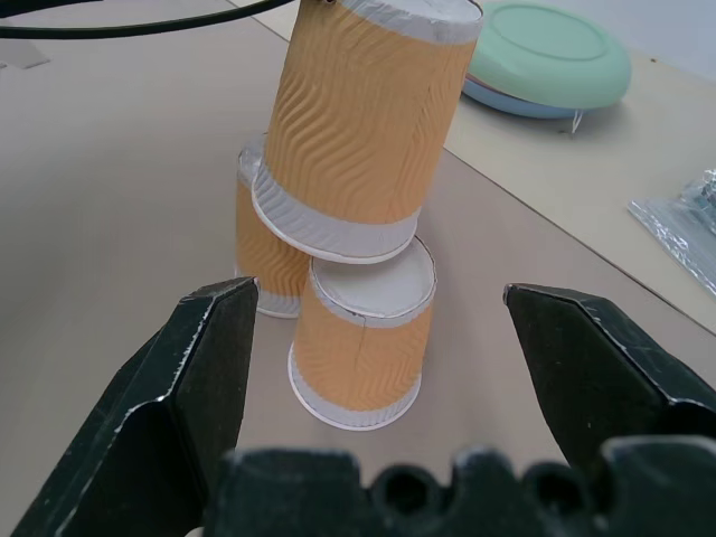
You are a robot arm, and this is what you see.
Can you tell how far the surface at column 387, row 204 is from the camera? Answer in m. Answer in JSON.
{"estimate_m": 0.17}
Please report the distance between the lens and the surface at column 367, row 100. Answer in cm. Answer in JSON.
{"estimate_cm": 14}
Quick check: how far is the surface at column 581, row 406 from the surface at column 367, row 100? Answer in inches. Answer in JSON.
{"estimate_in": 4}
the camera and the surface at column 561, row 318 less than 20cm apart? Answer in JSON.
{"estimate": true}
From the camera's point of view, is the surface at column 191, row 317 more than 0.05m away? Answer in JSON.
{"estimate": true}
